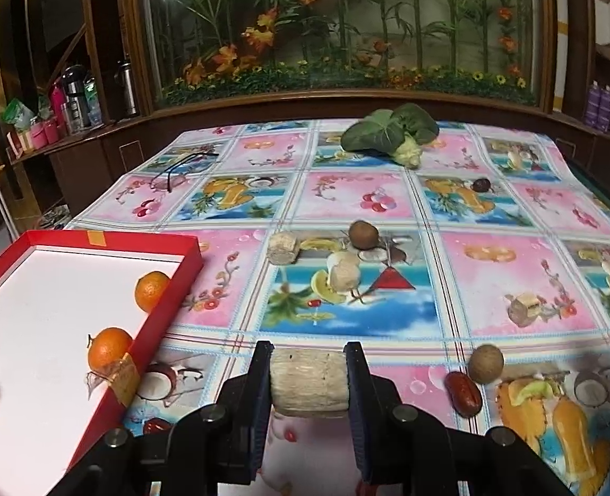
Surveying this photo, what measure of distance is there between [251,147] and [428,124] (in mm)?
290

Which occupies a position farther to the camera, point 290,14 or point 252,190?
point 290,14

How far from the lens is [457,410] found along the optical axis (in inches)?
5.81

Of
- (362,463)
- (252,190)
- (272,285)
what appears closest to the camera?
(362,463)

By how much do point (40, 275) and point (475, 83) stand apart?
58.96 inches

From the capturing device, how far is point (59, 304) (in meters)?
0.231

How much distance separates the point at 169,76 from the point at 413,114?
50.71 inches

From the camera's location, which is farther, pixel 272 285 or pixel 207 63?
pixel 207 63

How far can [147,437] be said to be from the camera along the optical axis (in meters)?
0.069

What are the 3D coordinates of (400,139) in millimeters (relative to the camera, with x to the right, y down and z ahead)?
(130, -149, 418)

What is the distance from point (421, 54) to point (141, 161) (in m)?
1.321

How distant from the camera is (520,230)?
0.291 meters

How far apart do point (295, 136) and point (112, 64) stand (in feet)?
4.382

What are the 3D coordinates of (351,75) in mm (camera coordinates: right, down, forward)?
(188, -709, 1204)

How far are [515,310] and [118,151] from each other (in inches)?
61.48

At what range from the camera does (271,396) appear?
10.1 centimetres

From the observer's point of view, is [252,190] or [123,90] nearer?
[252,190]

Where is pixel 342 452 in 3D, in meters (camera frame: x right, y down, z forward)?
(0.019, 0.101, 0.140)

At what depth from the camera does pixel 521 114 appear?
1.063m

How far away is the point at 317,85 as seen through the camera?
1239 mm

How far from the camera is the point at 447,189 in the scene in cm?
37.4

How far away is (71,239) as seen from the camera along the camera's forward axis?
290 millimetres

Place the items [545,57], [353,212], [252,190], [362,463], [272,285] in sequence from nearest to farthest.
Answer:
1. [362,463]
2. [272,285]
3. [353,212]
4. [252,190]
5. [545,57]
